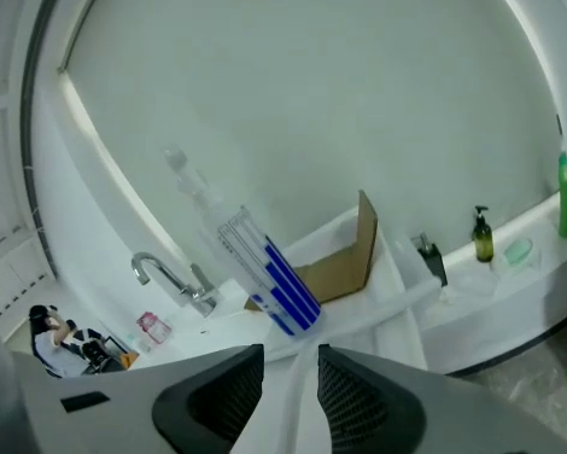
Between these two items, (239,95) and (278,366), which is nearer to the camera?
(278,366)

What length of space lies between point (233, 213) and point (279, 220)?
1.373 ft

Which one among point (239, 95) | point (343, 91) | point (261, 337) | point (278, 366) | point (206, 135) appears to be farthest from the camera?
point (206, 135)

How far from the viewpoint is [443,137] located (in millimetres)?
367

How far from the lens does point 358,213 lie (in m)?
0.295

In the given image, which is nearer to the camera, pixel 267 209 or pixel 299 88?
pixel 299 88

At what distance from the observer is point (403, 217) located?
479 mm

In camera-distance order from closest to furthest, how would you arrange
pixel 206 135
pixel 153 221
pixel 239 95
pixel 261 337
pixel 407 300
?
pixel 407 300 < pixel 261 337 < pixel 239 95 < pixel 206 135 < pixel 153 221

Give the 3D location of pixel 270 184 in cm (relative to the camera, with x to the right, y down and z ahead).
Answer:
(-3.9, -13.1, 55.5)

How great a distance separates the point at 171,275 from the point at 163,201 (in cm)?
39.6

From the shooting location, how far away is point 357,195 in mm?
497

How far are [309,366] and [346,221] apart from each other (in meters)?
0.242

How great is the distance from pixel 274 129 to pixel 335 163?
19.3cm

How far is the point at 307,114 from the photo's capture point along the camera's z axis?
450 mm

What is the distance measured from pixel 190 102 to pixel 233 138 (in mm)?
204

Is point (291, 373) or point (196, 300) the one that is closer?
point (291, 373)

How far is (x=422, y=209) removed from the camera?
17.80 inches

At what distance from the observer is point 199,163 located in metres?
0.587

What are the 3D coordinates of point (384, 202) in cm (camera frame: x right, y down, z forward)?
(28.5, -7.6, 48.1)

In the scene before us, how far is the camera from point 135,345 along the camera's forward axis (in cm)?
53.8

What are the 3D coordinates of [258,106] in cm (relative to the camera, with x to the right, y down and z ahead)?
(-6.9, -33.7, 47.1)

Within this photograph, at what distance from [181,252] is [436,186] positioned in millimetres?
1000

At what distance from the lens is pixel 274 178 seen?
0.544 meters
